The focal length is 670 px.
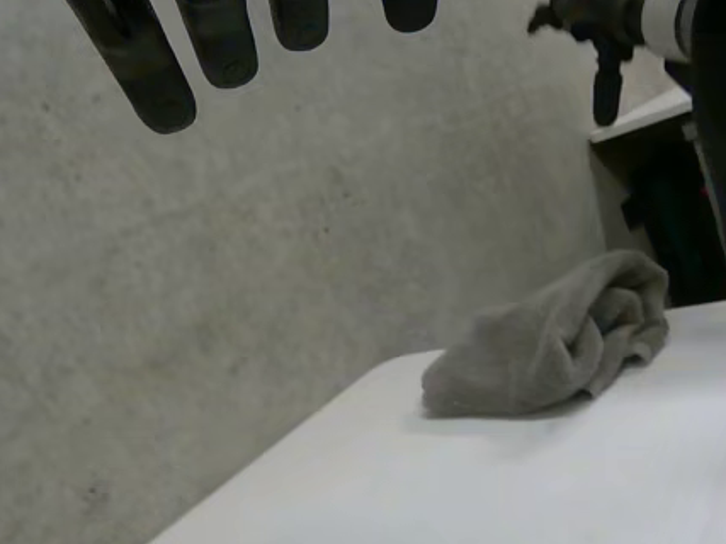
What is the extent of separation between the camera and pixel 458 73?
4.230 feet

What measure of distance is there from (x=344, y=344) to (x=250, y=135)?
31.0cm

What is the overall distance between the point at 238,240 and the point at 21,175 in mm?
251

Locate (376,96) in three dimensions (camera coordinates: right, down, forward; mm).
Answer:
(24, -288, 1097)

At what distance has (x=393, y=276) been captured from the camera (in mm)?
1045

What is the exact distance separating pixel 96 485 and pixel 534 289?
3.029 feet

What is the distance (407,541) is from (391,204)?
26.22 inches

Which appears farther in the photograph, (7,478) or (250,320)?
(250,320)

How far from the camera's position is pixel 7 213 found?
2.188 feet

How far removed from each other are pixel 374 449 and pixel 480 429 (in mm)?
121

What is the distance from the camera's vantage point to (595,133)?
168.6 cm

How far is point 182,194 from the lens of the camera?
2.646 feet

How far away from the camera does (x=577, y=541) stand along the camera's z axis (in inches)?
15.66

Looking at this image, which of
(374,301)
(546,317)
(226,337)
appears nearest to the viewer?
(546,317)

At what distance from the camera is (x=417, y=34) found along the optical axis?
1.211 meters

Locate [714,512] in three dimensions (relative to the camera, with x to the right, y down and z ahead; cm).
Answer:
(20.6, 14.1, 36.9)

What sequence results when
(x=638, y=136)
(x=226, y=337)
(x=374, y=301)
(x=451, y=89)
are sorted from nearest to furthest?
(x=226, y=337)
(x=374, y=301)
(x=451, y=89)
(x=638, y=136)

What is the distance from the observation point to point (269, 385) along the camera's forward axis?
84.3 centimetres

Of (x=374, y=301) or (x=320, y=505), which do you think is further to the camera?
(x=374, y=301)

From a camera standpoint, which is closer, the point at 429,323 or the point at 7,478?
the point at 7,478

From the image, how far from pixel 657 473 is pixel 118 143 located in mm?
635

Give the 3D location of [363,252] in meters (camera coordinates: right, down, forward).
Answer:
(0.002, -0.029, 1.005)

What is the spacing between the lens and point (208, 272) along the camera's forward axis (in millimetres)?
810
